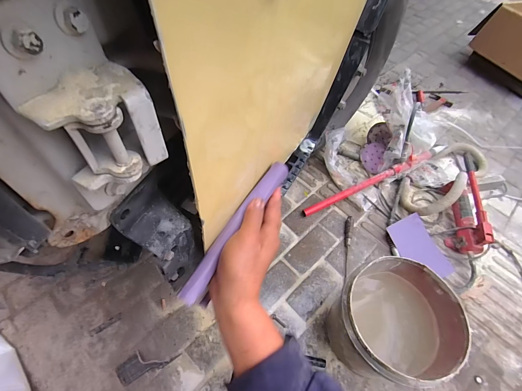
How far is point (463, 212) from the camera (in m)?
0.967
